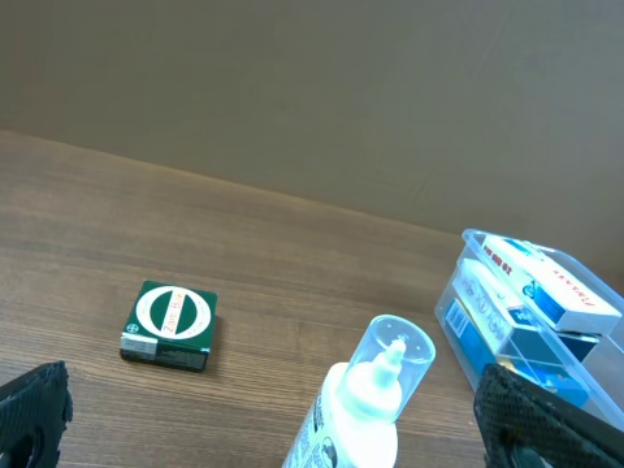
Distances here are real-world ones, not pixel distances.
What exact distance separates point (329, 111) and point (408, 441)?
1.347 ft

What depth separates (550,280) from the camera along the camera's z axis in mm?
379

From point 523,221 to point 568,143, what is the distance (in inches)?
5.12

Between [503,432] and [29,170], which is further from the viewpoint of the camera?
[29,170]

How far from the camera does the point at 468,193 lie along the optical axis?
656mm

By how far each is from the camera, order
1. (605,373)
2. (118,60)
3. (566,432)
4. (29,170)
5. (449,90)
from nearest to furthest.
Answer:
(566,432)
(605,373)
(29,170)
(118,60)
(449,90)

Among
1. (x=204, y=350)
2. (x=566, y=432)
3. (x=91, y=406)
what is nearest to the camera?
(x=566, y=432)

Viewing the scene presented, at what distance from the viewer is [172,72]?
1.719ft

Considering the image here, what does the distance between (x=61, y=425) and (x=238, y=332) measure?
0.879 feet

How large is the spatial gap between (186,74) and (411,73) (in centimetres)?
28.9

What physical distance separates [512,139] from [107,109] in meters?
0.560

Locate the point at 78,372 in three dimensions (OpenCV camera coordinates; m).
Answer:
(-0.158, 0.094, 0.270)

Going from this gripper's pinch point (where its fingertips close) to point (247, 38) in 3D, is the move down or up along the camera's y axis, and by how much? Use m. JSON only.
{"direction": "up", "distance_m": 0.275}

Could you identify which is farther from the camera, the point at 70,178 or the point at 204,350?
the point at 70,178

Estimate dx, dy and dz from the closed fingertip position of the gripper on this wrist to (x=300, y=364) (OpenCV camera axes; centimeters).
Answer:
(-0.1, 7.3, 25.0)

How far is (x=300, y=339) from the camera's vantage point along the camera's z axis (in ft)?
1.213

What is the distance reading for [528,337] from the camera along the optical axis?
361mm

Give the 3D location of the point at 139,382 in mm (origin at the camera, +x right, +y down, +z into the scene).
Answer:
(-119, 102, 279)

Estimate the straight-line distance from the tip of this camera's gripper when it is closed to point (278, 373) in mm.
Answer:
247

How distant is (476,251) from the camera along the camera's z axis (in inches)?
16.51

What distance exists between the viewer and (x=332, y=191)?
2.080ft

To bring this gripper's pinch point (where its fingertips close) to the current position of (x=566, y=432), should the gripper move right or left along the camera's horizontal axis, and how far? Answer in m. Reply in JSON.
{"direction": "right", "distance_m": 0.050}

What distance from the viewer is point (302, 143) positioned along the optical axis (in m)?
0.591

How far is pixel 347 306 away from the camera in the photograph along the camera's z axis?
1.431ft

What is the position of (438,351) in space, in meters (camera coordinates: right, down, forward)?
(0.122, 0.114, 0.420)

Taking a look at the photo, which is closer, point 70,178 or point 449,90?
point 70,178

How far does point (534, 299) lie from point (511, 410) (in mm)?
318
